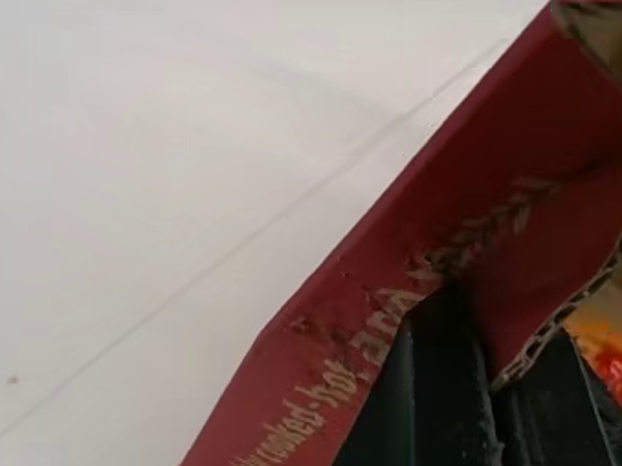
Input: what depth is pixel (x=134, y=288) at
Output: The depth is 13.5 inches.
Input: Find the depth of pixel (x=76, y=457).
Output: The depth is 10.9 inches.
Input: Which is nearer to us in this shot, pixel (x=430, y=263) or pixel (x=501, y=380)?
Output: Pixel (x=501, y=380) is nearer.
